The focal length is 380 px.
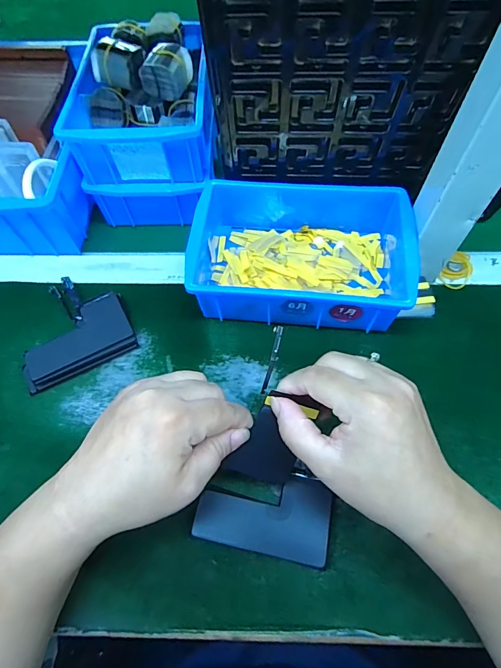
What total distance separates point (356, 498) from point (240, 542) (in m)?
0.106

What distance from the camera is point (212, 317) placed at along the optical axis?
1.249ft

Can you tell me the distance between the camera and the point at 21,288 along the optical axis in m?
0.403

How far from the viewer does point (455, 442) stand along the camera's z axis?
0.323m

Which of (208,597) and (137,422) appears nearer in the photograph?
(137,422)

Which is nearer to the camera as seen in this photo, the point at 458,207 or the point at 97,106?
the point at 458,207

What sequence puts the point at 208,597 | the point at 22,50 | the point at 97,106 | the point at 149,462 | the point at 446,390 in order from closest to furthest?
the point at 149,462
the point at 208,597
the point at 446,390
the point at 97,106
the point at 22,50

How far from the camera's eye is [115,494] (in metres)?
0.199

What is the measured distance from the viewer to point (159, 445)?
0.659 feet

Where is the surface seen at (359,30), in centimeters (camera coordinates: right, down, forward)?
(7.2, -20.0, 25.0)

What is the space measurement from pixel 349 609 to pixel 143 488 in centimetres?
18.0

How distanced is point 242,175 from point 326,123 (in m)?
0.098

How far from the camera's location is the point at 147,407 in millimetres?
207

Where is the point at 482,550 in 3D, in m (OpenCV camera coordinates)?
(0.120, 0.112, 0.196)

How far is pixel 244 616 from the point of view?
266 mm

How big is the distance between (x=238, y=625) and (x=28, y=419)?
0.781 ft

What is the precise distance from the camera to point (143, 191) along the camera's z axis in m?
0.394

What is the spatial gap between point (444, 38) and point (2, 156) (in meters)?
0.420

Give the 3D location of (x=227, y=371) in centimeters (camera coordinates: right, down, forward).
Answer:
(-2.2, 3.5, 35.5)

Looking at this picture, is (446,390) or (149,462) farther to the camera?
(446,390)

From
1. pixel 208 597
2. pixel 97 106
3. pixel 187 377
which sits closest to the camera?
pixel 187 377

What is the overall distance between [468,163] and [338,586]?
31.5cm

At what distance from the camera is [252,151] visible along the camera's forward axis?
0.358 meters
